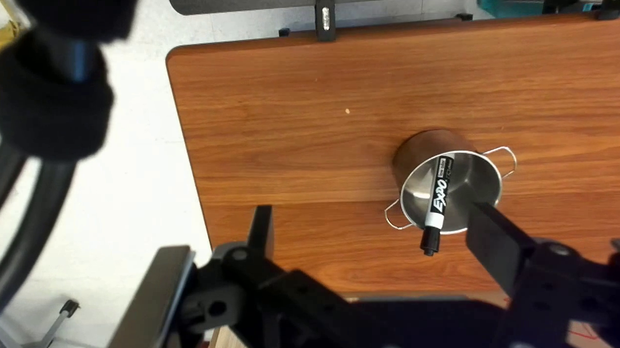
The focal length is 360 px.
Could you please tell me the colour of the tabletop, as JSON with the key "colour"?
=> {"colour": "brown"}
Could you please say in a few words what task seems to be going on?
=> Putting a marker in a pot, or taking it out
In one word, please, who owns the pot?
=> Unknown
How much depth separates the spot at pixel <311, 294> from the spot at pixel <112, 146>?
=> around 122.1 cm
